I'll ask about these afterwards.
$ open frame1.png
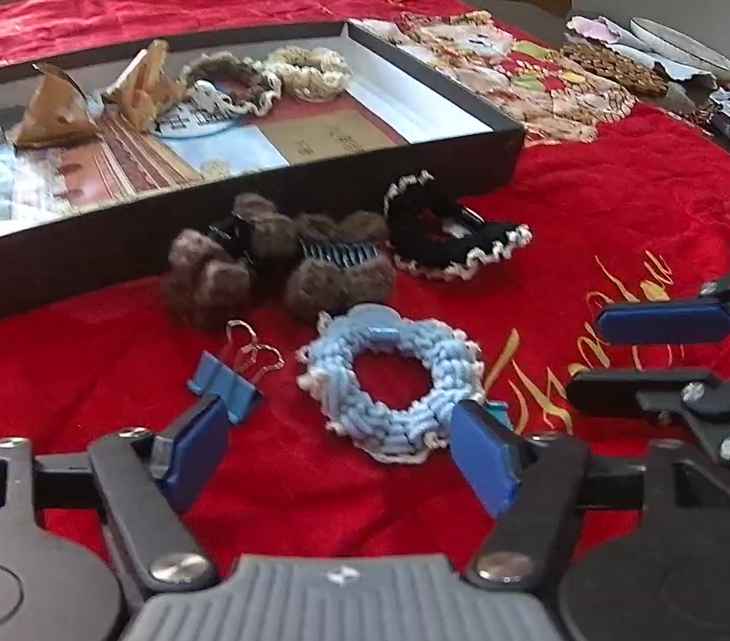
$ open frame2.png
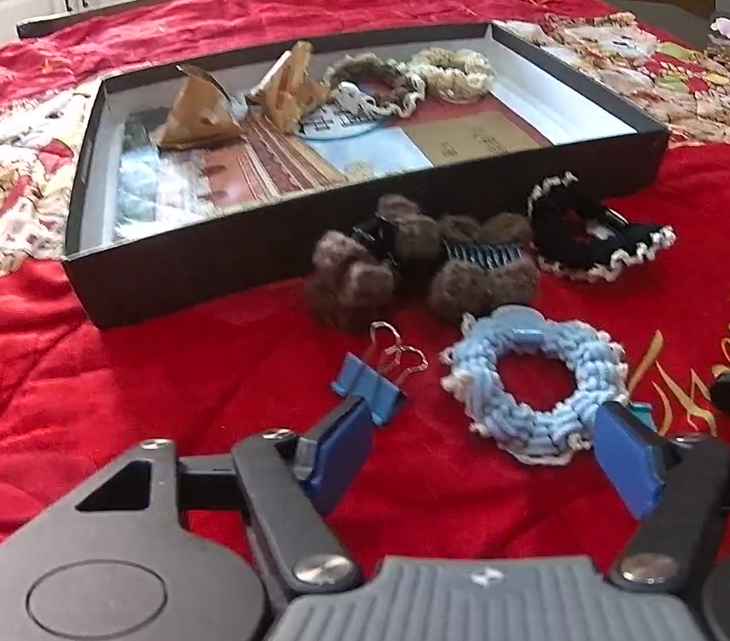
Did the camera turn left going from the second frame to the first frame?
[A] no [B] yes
[A] no
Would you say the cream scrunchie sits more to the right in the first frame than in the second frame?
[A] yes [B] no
[B] no
